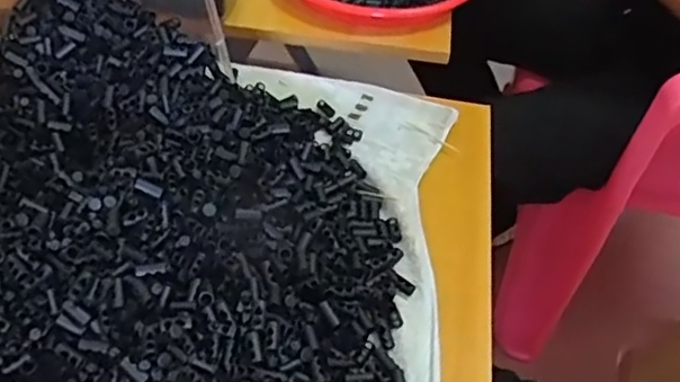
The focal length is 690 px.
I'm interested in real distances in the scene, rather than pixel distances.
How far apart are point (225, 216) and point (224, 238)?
0.015 meters

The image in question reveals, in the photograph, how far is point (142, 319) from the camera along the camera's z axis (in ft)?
1.377

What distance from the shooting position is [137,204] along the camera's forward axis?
0.442m

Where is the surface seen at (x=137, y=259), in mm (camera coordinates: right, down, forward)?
(-127, 43, 431)

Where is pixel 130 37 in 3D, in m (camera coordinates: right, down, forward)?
(-0.166, -0.121, 0.537)

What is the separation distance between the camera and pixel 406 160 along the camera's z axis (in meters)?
0.579

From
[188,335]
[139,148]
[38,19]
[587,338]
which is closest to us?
[188,335]

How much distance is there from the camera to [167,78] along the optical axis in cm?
52.4

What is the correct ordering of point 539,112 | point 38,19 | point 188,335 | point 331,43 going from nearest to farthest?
point 188,335 → point 38,19 → point 331,43 → point 539,112

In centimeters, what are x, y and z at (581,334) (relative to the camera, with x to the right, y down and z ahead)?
(34.6, 20.5, 99.9)

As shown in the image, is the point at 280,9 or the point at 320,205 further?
the point at 280,9

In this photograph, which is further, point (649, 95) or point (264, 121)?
point (649, 95)

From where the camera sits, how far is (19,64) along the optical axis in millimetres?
527

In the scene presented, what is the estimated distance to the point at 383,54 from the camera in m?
0.714

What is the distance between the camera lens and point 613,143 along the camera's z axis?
0.787m

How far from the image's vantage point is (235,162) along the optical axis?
1.612ft

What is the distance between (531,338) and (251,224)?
666 mm

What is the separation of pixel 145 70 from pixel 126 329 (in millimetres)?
210

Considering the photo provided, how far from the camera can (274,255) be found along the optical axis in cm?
46.4

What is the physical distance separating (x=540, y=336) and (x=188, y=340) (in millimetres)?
710

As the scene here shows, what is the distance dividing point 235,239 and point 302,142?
0.136 metres

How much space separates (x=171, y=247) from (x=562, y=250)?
0.635m

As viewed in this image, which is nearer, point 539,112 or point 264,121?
point 264,121
